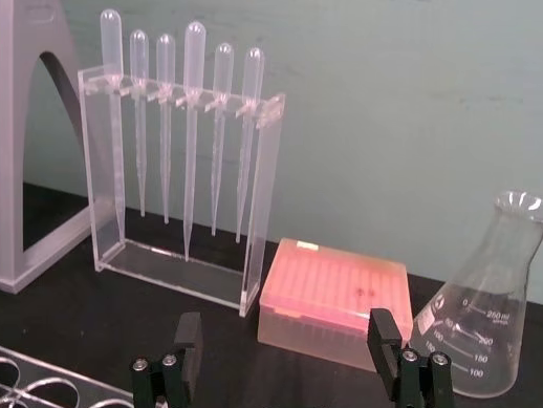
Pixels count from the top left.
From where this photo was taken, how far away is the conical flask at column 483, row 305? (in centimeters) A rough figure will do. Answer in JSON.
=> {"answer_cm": 30}
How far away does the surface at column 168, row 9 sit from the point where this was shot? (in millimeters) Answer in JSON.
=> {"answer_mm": 672}
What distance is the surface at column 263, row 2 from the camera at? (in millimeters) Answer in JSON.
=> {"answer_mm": 636}
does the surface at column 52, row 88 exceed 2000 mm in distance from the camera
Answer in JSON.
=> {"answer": false}
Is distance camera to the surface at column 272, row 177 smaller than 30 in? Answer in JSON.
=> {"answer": true}
